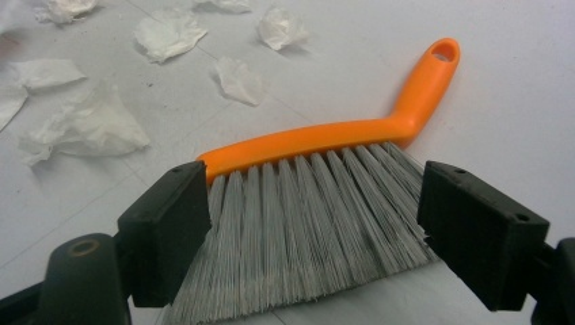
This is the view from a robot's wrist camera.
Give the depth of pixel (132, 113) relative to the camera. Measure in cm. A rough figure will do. About 18 centimetres
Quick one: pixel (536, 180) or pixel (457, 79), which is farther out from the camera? Pixel (457, 79)
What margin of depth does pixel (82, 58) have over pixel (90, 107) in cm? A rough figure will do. About 5 centimetres
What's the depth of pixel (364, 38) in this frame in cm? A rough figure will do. About 23 centimetres
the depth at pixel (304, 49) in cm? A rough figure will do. About 22 centimetres
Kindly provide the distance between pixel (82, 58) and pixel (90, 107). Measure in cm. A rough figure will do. About 8 centimetres
